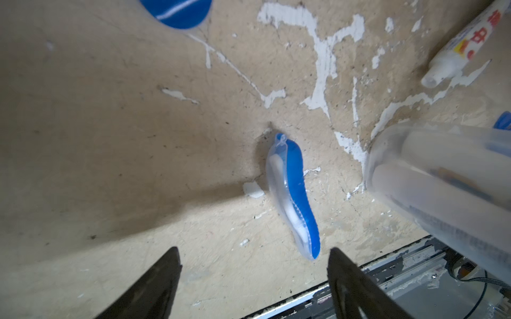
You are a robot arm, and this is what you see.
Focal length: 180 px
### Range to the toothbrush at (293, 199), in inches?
It's about 4.7 in away.

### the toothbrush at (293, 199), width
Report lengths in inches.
I'd say 0.9 in.

